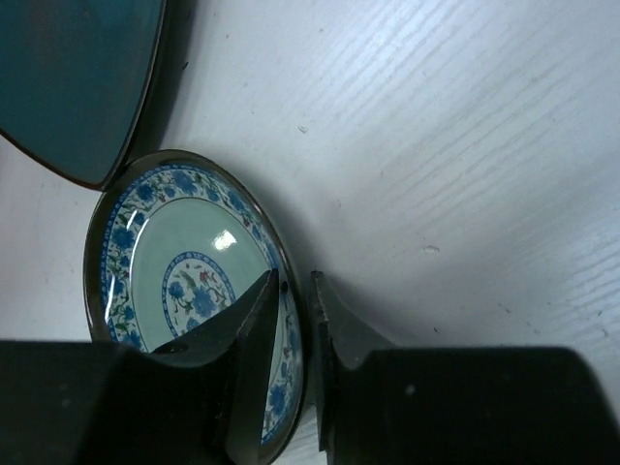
The camera is separated from the surface at column 201, row 263 by 17.1 cm.
In this image, the depth of the surface at column 93, row 20 is roughly 18.4 cm.
Measured from the camera, the closer of the surface at column 500, row 28 and the surface at column 386, row 119 is the surface at column 500, row 28.
Of the surface at column 431, row 251 and the surface at column 473, row 362, the more remote from the camera is the surface at column 431, row 251.
